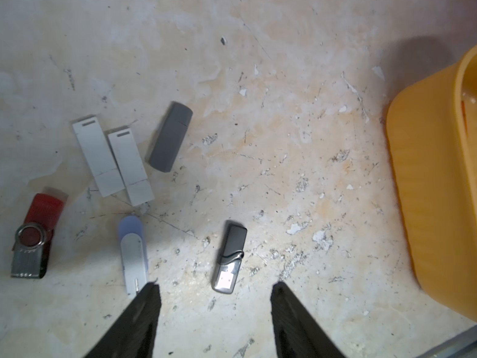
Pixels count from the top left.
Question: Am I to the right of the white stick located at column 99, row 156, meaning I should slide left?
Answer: yes

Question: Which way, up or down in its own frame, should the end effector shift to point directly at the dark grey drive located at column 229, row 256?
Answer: down

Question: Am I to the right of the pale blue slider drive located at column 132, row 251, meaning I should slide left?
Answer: yes

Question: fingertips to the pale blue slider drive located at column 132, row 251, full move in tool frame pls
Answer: 6.6 cm left, 3.1 cm down and 5.2 cm forward

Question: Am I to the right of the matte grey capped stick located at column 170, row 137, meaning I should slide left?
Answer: yes

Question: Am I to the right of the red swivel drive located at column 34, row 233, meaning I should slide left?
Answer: yes

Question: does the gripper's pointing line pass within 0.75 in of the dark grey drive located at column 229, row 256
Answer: no

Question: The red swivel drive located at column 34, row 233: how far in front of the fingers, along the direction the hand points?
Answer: roughly 4.8 cm

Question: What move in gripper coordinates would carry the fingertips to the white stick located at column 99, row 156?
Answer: 9.3 cm left, 2.8 cm up and 8.5 cm forward

